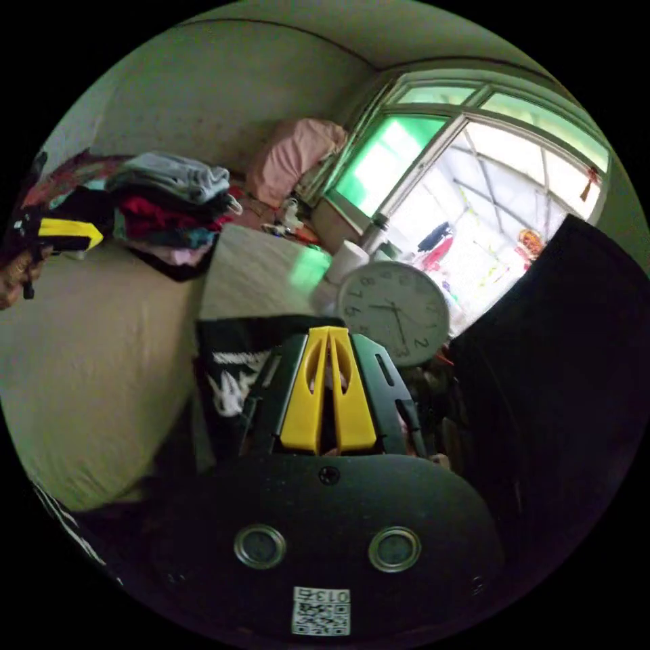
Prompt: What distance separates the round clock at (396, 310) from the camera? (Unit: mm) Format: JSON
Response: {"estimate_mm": 545}

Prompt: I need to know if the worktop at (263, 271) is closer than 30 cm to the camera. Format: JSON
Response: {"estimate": false}

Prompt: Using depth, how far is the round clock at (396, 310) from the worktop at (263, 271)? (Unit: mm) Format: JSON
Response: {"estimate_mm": 425}

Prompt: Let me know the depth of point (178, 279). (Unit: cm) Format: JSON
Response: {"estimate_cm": 43.0}

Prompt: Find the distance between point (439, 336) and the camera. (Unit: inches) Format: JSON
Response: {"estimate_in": 18.7}

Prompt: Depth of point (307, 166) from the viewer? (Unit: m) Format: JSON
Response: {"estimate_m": 1.317}

